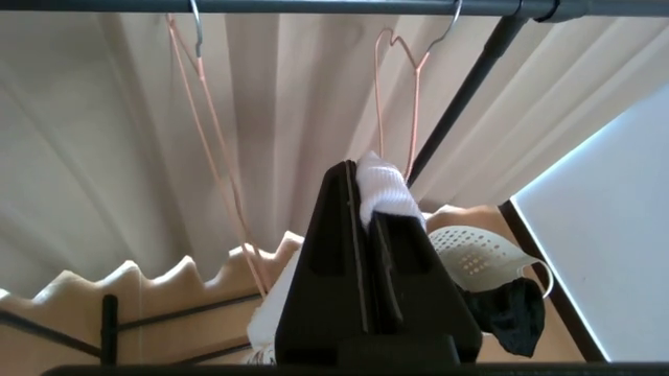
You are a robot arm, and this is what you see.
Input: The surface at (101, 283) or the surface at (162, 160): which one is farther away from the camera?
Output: the surface at (101, 283)
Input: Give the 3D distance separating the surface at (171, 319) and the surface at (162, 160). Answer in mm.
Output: 705 mm
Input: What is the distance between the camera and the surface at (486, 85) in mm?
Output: 855 mm
